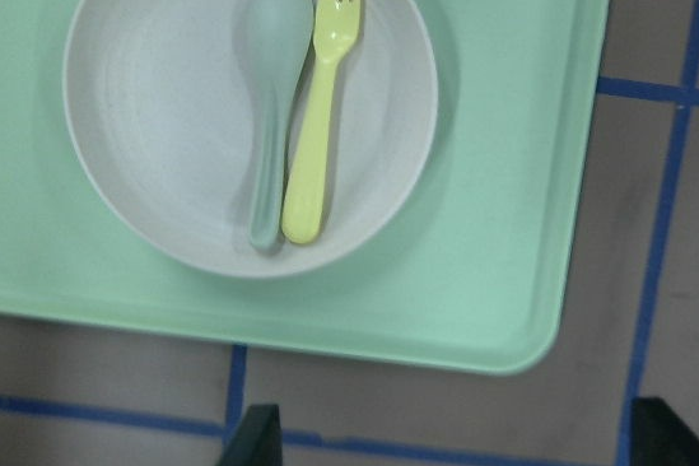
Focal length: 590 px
Operator: Can you tell me how I should move the hand, sideways, vertically and forward or back, to get to the fork seen at (338,14), in cm?
Robot: Left 5.2 cm; up 14.5 cm; forward 18.2 cm
Operator: How much should the claw move across and up or down to aim at the plate seen at (159,103), in cm?
Robot: Left 15.5 cm; up 9.6 cm
Operator: What's the depth to the plate seen at (159,103), in cm?
Robot: 33.8 cm
